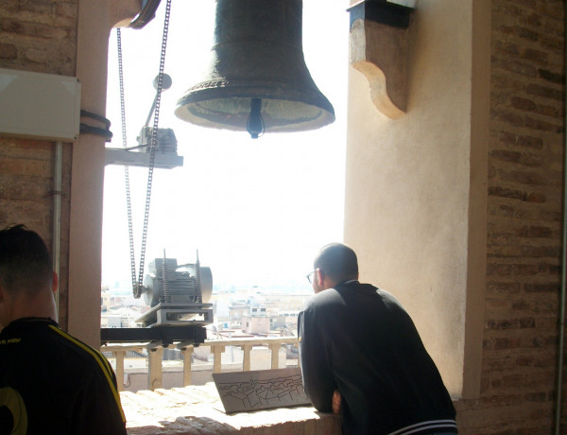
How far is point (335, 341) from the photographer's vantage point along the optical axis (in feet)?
9.52

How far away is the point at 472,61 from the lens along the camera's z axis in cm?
355

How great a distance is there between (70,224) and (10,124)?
0.44 meters

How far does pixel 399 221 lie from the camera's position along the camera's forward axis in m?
4.02

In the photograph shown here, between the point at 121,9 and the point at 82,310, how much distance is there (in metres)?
1.34

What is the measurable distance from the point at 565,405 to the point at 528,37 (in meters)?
2.16

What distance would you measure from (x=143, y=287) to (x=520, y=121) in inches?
90.7

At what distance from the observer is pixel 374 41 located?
3953mm

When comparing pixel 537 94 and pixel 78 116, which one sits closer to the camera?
pixel 78 116

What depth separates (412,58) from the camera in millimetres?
4016

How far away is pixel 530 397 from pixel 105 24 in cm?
304

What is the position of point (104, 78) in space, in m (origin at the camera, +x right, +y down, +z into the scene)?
(-0.74, -0.57, 2.70)

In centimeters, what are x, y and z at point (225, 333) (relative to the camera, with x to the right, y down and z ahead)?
(-66, 131, 738)

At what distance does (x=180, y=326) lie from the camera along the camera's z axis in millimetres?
2926

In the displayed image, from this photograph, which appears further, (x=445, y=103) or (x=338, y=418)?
(x=445, y=103)

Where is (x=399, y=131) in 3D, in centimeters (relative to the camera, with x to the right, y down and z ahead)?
(72, -53, 408)

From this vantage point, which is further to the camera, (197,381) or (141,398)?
(197,381)

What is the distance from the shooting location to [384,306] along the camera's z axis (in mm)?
2990

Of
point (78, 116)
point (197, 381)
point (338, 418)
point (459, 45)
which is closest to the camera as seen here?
point (78, 116)

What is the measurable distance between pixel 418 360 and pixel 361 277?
1.41 metres

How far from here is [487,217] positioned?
11.8 ft

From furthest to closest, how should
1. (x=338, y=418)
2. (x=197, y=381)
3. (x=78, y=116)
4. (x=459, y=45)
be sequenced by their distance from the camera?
(x=197, y=381)
(x=459, y=45)
(x=338, y=418)
(x=78, y=116)

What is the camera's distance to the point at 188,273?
122 inches
